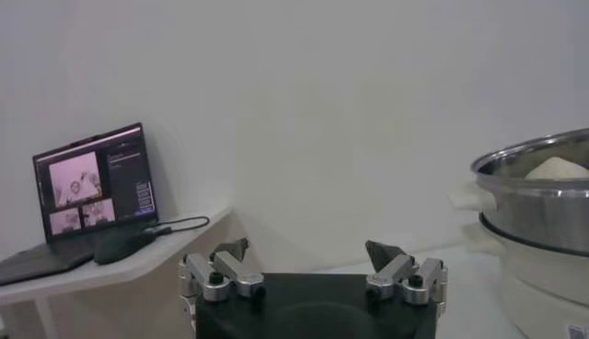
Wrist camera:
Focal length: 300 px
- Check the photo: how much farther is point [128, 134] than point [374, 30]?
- 4.6 in
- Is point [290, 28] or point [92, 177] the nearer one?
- point [290, 28]
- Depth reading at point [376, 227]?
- 27.6 in
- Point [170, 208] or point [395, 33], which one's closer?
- point [395, 33]
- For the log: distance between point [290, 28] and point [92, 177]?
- 25.2 in
